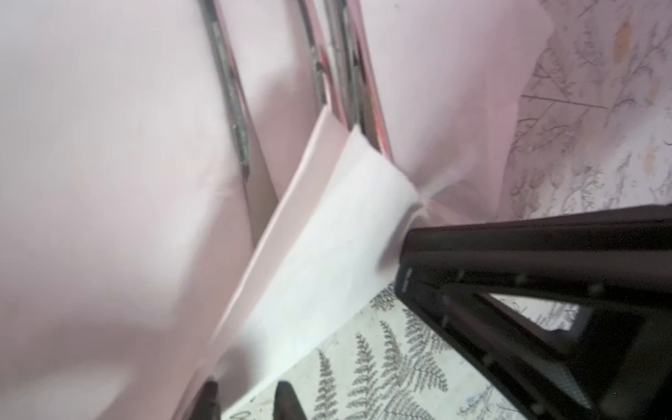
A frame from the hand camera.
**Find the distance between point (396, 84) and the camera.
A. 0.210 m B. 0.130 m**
B

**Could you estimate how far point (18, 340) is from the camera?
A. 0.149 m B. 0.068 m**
B

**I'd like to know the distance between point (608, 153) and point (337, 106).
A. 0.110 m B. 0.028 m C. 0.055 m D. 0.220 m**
D

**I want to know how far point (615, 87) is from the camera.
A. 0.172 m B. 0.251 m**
B

